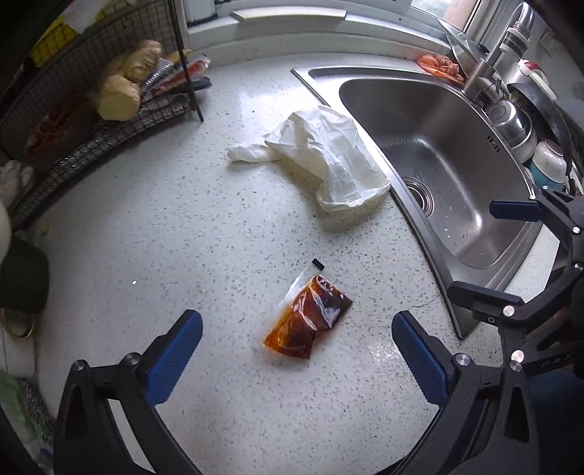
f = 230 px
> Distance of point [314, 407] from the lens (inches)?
5.3 in from the camera.
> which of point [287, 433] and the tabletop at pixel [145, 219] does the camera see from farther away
The tabletop at pixel [145, 219], by depth.
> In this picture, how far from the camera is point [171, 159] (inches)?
Around 7.5 in.
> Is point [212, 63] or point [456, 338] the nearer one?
Point [456, 338] is in front.
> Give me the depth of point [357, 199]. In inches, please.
It's about 6.7 in away.
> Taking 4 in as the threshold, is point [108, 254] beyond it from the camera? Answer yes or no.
Yes
